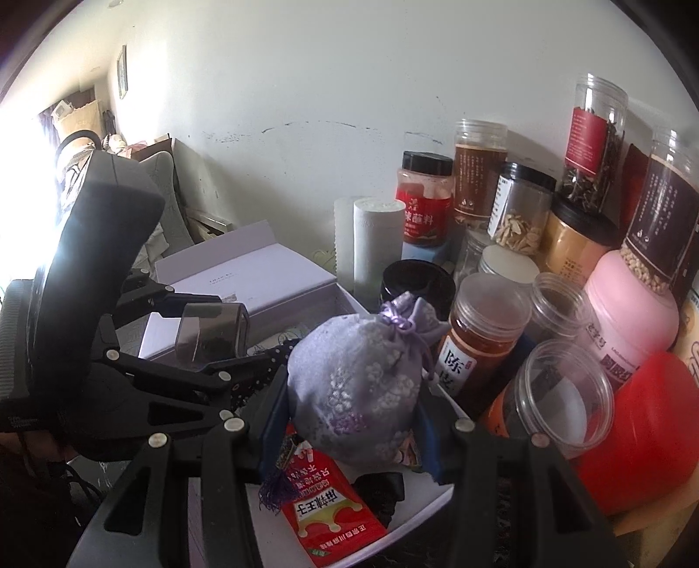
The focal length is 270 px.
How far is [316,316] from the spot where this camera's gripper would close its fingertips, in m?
0.190

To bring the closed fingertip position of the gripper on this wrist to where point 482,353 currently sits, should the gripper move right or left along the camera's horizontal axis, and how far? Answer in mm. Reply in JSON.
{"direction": "right", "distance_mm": 96}

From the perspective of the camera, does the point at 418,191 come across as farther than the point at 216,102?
No

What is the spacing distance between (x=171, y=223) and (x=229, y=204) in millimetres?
223

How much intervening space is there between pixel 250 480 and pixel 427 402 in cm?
6.8

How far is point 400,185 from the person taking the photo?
32.9cm

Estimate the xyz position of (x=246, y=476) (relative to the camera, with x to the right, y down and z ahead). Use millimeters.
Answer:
(-29, 52, 62)

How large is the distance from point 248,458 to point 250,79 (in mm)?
679

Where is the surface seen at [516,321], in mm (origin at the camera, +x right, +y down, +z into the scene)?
(118, 16, 160)

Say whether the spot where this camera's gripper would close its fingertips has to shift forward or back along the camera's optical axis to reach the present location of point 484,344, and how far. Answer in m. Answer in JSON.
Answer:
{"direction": "forward", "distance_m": 0.038}

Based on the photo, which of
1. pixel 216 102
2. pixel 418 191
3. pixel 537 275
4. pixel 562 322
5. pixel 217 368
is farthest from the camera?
pixel 216 102

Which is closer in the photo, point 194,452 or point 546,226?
point 194,452

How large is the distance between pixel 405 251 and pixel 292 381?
269 mm

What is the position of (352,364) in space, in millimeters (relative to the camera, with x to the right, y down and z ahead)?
(2, 23, 94)

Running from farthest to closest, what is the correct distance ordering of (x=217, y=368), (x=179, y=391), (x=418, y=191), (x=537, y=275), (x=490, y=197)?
(x=418, y=191), (x=490, y=197), (x=537, y=275), (x=217, y=368), (x=179, y=391)

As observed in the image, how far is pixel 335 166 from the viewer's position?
44.5 cm

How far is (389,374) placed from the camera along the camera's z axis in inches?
3.76

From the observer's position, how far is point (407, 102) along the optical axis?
0.987 ft

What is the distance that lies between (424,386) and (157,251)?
0.898 meters

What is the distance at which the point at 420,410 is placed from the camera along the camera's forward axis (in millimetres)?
90

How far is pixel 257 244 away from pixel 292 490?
0.420 meters

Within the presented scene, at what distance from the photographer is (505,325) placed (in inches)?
6.23

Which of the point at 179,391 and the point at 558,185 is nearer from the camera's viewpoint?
the point at 179,391

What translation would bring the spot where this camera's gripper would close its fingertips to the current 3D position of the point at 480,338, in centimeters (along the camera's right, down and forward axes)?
(9.0, -1.0, 3.7)

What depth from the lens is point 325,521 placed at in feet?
0.437

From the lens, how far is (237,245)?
464mm

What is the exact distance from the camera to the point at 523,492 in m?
0.049
